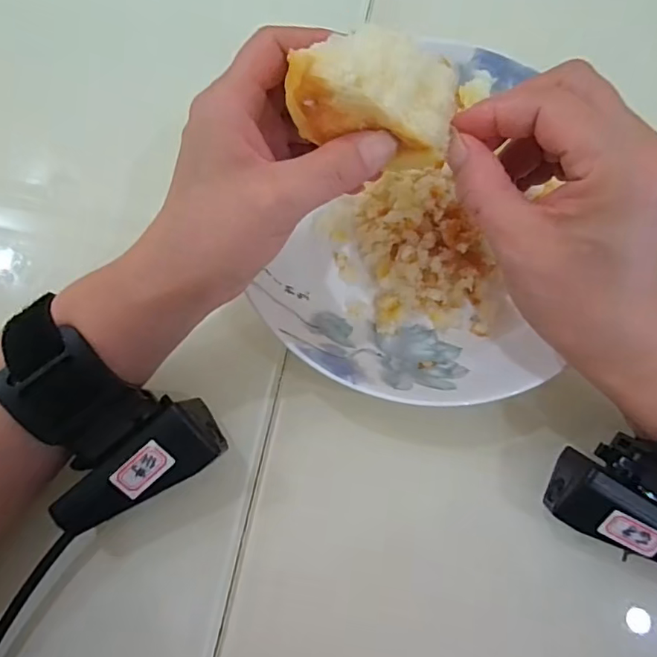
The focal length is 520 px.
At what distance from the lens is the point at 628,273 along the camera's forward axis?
178 mm

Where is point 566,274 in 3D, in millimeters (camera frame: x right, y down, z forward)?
(85, -20, 183)

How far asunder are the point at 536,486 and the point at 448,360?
73 millimetres

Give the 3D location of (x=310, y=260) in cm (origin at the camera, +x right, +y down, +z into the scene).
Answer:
(-0.9, -3.7, 27.4)

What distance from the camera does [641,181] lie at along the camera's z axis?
16.6cm

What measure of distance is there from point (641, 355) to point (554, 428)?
0.084 meters

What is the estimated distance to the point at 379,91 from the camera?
17.3cm

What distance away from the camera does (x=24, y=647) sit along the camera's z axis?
0.241 metres

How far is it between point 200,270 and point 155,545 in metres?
0.139

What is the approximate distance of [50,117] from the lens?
0.715m

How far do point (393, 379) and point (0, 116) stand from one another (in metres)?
0.693

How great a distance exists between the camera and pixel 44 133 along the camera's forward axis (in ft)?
2.349

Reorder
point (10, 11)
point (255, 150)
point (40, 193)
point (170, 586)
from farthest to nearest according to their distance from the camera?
point (40, 193), point (10, 11), point (170, 586), point (255, 150)

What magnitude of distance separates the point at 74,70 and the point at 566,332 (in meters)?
0.780

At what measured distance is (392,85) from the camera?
6.97 inches

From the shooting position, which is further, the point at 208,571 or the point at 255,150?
the point at 208,571

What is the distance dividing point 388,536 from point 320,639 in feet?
0.180

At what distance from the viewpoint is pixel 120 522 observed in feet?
0.828

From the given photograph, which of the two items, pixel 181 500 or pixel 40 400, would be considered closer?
pixel 40 400

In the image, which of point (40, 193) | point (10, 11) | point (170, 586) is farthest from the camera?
point (40, 193)

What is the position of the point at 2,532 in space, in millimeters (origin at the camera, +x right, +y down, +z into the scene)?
(-141, 87, 232)

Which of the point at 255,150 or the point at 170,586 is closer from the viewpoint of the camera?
the point at 255,150

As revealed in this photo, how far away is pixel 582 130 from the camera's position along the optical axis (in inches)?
6.66
